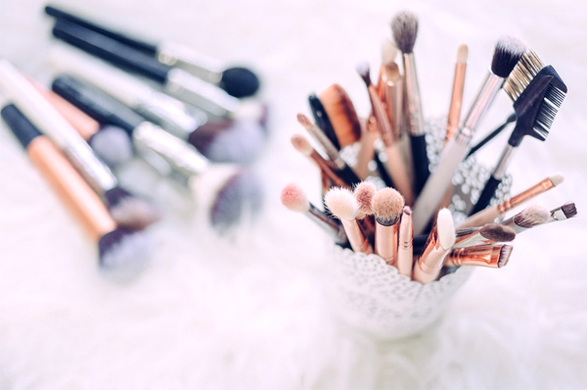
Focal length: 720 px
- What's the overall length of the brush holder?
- Maybe 10.6 cm.
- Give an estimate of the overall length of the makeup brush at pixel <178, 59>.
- Looks like 17.2 cm.
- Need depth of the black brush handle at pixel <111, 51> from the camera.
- 55.6 cm.
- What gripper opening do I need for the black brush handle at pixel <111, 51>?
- Approximately 1.7 cm.
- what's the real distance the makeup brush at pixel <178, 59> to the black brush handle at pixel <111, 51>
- 5.5 cm or so.
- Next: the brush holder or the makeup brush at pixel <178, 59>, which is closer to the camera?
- That's the brush holder.
